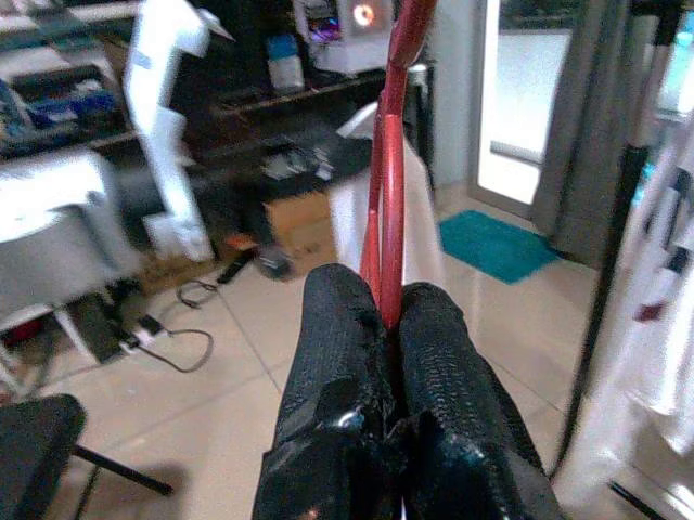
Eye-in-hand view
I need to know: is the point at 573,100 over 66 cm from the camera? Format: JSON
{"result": true}
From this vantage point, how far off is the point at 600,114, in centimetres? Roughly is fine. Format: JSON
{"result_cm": 118}
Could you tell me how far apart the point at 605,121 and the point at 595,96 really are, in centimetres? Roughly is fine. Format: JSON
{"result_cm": 7}
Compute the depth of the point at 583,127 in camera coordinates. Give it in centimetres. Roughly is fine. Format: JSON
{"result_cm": 123}
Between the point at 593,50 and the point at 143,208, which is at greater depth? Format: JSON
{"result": "point at 593,50"}
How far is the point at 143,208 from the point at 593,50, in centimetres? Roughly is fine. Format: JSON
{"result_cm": 131}
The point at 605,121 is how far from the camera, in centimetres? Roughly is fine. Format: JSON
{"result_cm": 118}
